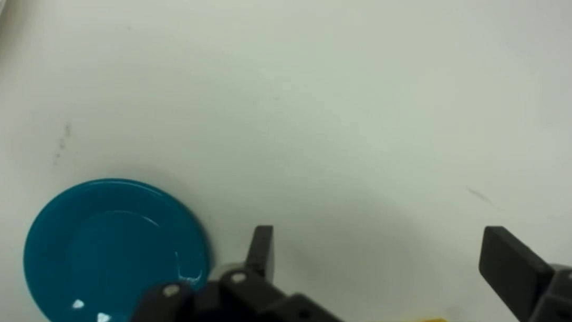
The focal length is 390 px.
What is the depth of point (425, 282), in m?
0.233
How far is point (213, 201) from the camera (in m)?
0.217
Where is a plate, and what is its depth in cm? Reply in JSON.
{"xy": [116, 240], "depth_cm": 21.4}
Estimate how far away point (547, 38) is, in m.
0.203
